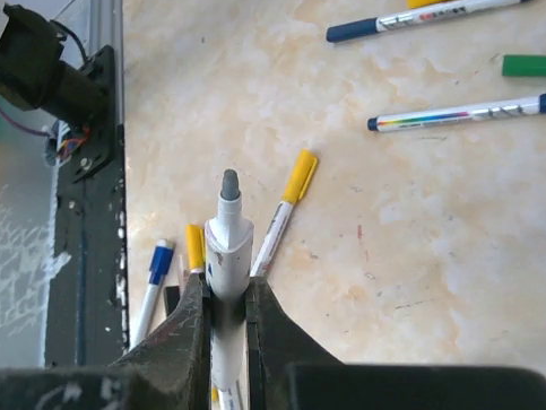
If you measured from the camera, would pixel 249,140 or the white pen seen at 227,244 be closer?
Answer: the white pen seen at 227,244
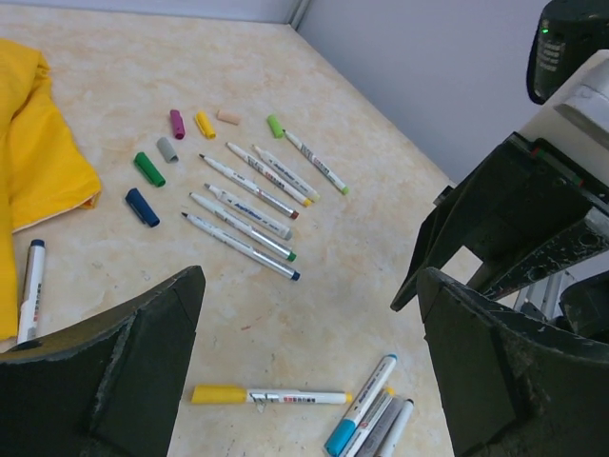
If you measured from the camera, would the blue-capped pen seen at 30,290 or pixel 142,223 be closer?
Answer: the blue-capped pen seen at 30,290
